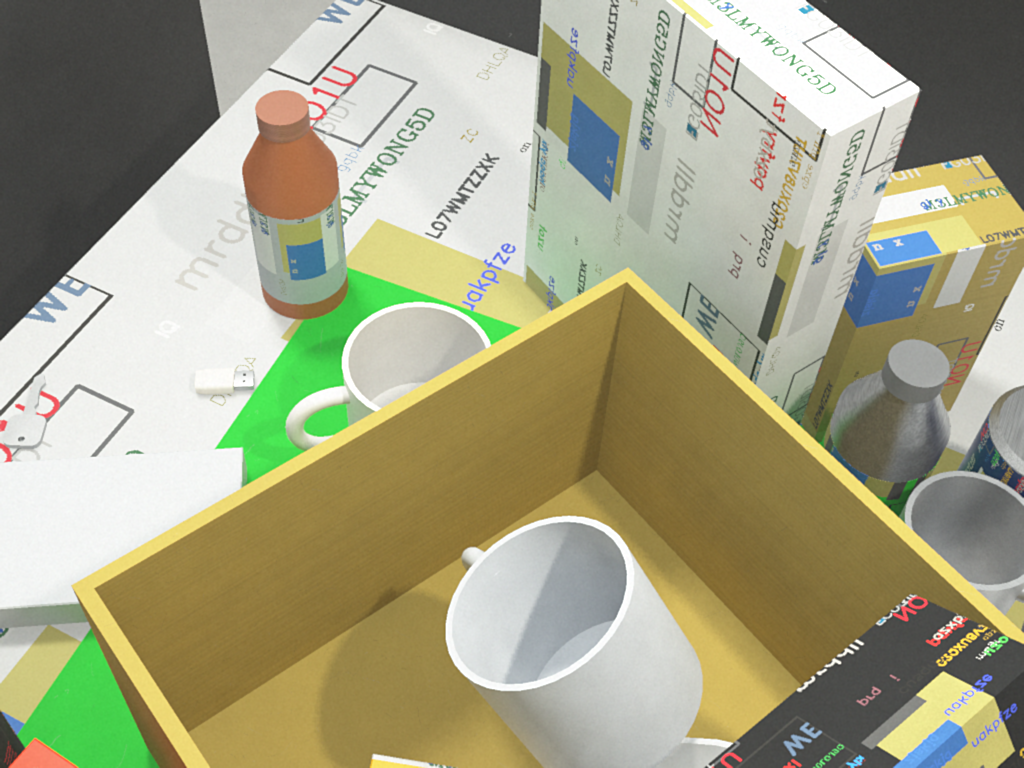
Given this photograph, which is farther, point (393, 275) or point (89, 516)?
point (393, 275)

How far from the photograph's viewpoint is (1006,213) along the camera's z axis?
70.4cm

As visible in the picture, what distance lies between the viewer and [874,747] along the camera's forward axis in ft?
1.535

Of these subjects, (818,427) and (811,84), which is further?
(818,427)

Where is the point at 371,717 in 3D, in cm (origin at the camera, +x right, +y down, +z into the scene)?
(-7.3, 17.3, 68.3)

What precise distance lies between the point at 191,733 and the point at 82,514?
14.0cm

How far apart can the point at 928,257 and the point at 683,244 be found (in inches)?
4.98

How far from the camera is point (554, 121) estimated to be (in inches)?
29.35

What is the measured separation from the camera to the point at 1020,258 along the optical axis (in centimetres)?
70.9

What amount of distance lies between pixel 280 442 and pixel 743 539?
284 millimetres

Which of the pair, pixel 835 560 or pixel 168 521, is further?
pixel 168 521

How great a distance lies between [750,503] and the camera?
2.150 ft

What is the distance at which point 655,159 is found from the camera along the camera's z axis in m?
0.676

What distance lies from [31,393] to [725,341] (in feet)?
1.376

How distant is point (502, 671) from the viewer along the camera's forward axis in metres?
0.620

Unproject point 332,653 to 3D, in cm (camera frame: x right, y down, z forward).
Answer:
(-9.6, 14.4, 70.4)

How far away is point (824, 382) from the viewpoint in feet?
2.519
